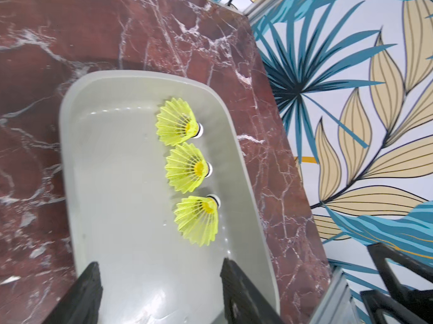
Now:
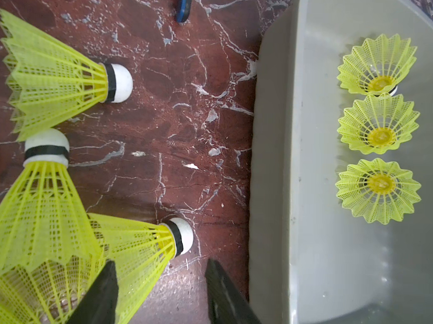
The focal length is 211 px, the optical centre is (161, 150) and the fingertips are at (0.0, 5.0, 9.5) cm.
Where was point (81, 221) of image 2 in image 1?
out of view
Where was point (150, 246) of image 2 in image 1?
out of view
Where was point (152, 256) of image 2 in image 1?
out of view
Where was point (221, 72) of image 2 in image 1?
[30, 173]
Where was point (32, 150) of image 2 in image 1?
out of view
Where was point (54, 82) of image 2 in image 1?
out of view
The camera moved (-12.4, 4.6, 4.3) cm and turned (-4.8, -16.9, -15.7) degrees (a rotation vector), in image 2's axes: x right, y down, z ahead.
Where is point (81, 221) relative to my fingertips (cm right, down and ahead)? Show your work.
Same point in image 1: out of view, so can't triangulate
Depth ≈ 11.4 cm
Right of the camera ≈ -4.3 cm
Down from the camera ≈ 3.6 cm
Offset = (right, down, depth) − fingertips = (-4.3, 3.6, 11.4) − (0.0, 5.0, 9.5) = (-4.3, -1.4, 1.9) cm
Between the fingers? no
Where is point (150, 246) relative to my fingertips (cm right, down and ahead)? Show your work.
Same point in image 1: out of view, so can't triangulate
Depth ≈ 13.7 cm
Right of the camera ≈ -0.7 cm
Down from the camera ≈ 5.9 cm
Offset = (right, down, depth) − fingertips = (-0.7, 5.9, 13.7) − (0.0, 5.0, 9.5) = (-0.7, 0.9, 4.2) cm
Between the fingers? no
